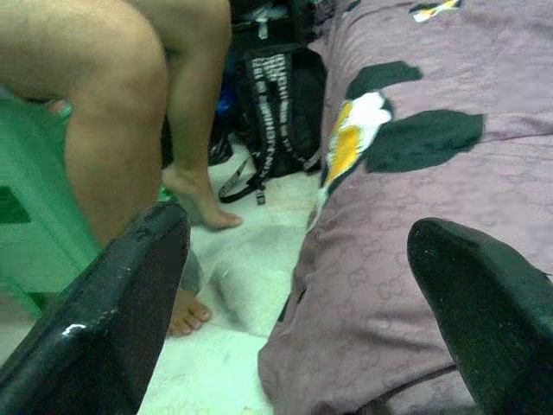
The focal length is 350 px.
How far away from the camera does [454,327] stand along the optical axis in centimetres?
8.3

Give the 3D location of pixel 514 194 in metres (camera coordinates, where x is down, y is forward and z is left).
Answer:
(-0.008, 0.203, -0.137)

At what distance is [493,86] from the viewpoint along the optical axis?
1.108 feet

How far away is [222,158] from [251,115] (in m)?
0.232

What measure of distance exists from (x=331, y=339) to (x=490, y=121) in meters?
0.208

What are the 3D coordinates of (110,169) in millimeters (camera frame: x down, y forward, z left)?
(-48, 437, 209)

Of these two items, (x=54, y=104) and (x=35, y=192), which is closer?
(x=54, y=104)

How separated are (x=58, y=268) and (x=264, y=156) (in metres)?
0.577

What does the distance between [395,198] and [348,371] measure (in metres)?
0.113

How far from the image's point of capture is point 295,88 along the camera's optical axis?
986mm

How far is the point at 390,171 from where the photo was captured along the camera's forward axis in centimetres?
26.7

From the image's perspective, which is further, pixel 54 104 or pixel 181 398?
pixel 181 398

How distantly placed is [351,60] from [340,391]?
0.495 m

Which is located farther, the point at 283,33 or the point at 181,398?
the point at 283,33

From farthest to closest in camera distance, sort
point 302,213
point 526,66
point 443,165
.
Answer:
point 302,213, point 526,66, point 443,165

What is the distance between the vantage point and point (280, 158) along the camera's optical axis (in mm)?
1027

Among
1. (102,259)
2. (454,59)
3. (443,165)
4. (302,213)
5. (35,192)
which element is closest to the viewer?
(102,259)

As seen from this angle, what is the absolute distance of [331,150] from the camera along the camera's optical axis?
1.360 ft

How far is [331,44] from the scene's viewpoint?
3.333 ft

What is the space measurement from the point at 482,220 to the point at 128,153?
1.278 ft

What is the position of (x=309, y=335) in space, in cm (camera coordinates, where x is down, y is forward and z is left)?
(8.6, 23.8, -2.1)

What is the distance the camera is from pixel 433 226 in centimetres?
9.3

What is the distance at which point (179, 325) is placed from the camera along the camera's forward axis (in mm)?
725
